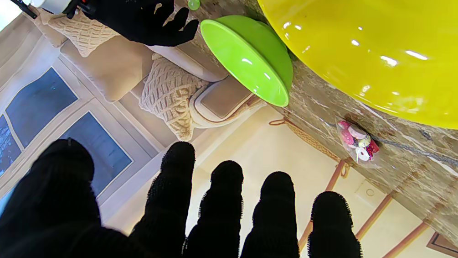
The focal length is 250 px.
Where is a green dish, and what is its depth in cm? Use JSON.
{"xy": [243, 42], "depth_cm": 25.0}
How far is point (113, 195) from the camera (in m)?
0.58
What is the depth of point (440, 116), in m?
0.13
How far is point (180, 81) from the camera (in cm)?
67.5
